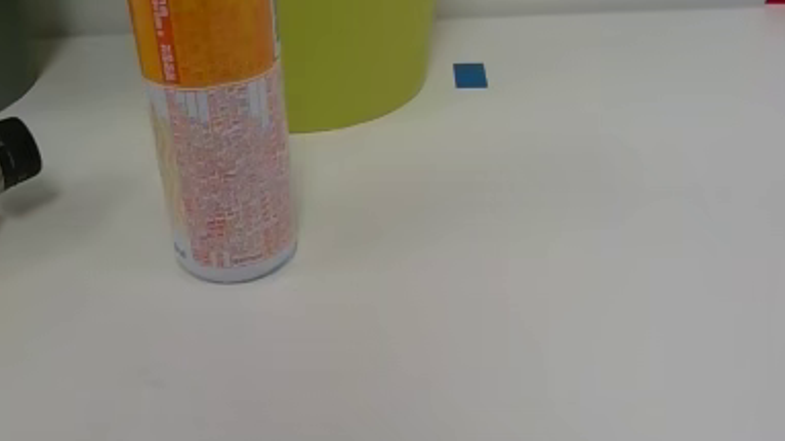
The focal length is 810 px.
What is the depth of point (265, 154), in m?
0.304
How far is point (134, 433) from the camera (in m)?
0.268
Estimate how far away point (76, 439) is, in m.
0.268
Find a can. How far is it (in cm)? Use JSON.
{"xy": [203, 15], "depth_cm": 26.4}
